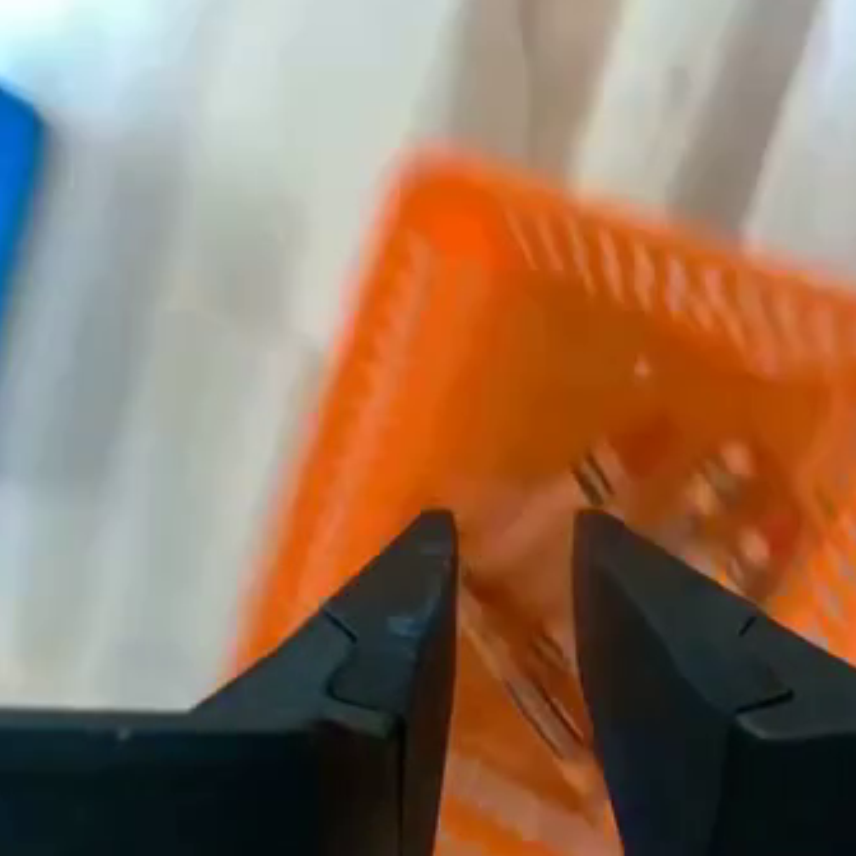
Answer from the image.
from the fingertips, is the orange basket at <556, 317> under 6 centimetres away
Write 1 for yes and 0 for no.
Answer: 0
